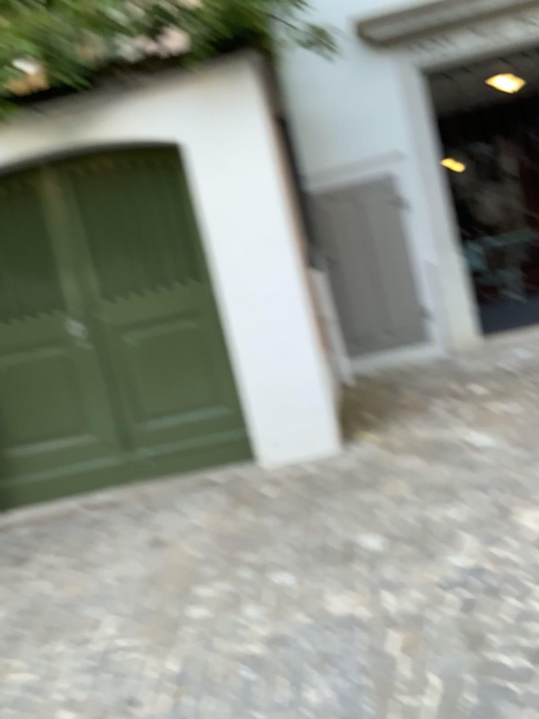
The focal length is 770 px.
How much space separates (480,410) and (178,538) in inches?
64.9

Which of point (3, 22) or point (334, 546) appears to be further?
point (3, 22)

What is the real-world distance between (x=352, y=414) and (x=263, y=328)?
31.0 inches

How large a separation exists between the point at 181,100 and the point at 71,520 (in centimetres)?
222

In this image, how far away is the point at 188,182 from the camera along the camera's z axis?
4.01 m

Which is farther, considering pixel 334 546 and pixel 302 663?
pixel 334 546

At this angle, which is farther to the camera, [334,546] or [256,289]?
[256,289]

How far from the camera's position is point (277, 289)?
4015mm

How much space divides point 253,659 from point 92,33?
301 cm

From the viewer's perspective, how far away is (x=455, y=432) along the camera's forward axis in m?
3.71

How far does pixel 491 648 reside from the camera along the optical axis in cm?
214

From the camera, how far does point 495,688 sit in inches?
78.7

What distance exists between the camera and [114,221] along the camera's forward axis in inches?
167

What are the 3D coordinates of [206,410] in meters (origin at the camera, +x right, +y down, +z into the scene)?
(-0.35, 0.29, 4.33)

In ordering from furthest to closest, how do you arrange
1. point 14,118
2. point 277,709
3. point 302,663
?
point 14,118
point 302,663
point 277,709

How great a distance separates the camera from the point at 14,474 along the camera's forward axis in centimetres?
445

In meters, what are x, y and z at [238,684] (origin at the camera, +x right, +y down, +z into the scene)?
(-0.09, 0.95, 2.26)

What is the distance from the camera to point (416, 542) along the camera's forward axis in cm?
279

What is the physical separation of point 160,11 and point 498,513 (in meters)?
2.76

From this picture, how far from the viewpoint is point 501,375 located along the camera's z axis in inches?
172

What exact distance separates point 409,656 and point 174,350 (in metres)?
2.47

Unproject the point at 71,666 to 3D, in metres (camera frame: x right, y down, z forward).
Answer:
(-0.66, 1.03, 2.58)

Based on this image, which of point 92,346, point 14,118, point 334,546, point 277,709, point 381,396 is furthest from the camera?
point 381,396
